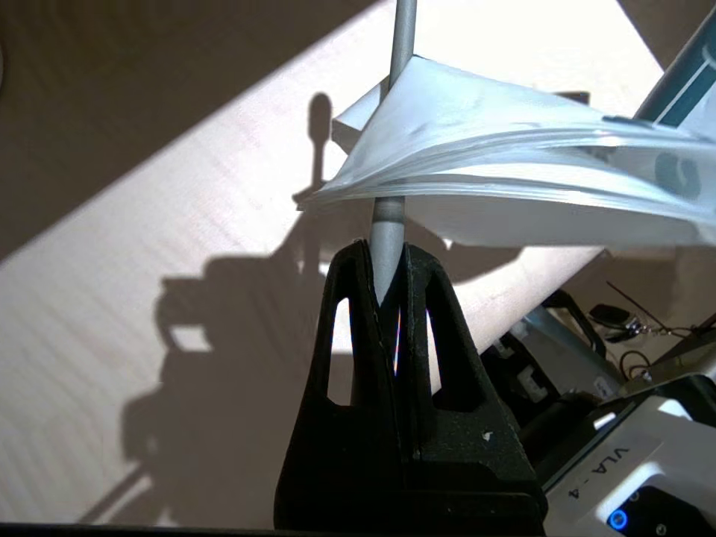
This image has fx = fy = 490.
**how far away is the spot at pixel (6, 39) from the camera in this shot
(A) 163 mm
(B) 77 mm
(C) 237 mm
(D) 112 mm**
(C) 237 mm

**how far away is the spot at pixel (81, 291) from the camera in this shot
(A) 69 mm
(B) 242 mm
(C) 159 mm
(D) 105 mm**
(B) 242 mm

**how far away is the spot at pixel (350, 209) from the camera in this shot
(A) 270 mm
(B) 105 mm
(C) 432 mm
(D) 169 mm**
(A) 270 mm

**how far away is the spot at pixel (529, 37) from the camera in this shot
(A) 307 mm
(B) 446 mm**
(A) 307 mm

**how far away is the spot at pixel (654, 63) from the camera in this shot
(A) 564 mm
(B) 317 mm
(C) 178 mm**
(B) 317 mm

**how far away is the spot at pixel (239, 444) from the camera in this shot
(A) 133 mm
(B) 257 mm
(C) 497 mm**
(B) 257 mm

